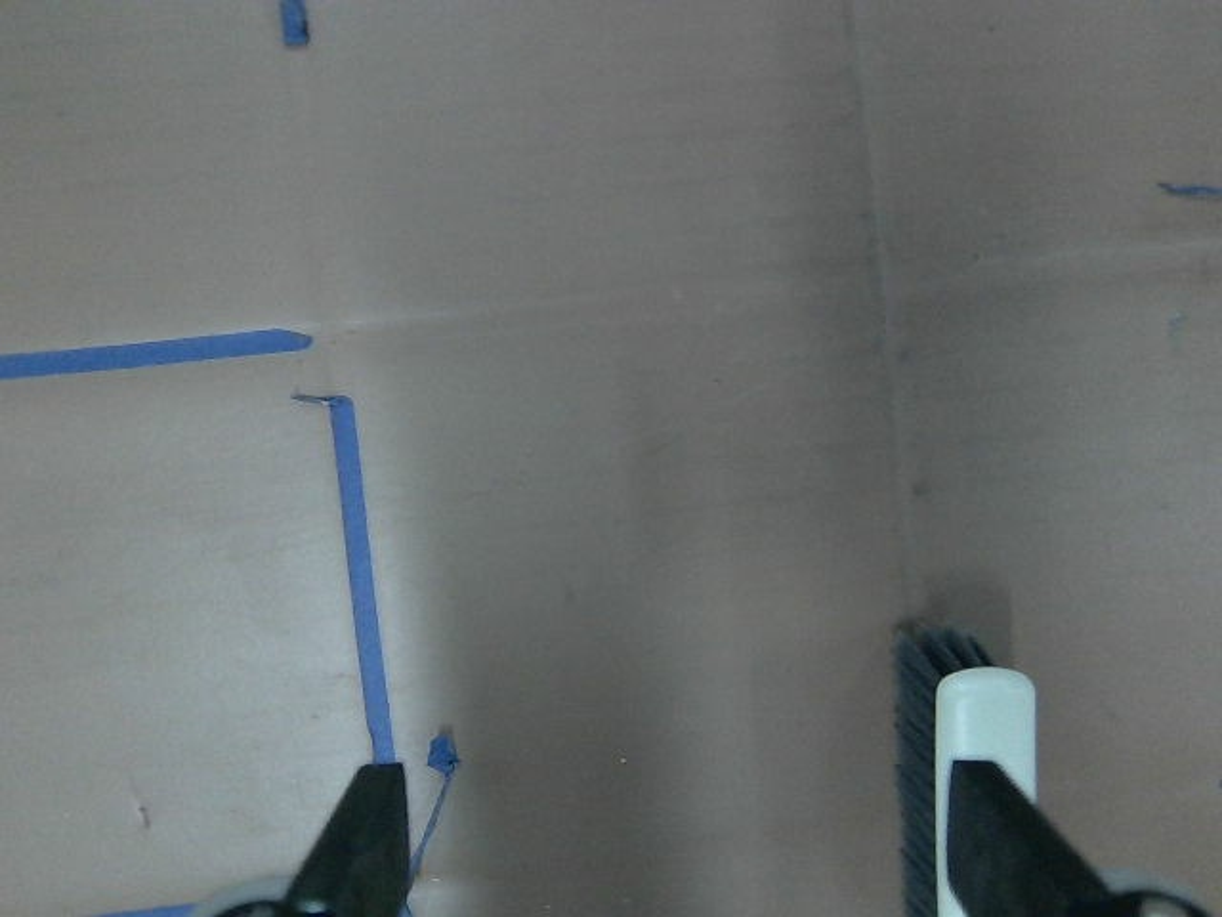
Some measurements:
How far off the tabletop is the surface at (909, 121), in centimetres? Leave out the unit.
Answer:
0.0
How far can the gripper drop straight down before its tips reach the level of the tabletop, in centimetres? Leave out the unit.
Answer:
22.6
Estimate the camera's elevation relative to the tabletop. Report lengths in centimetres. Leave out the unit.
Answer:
38.3
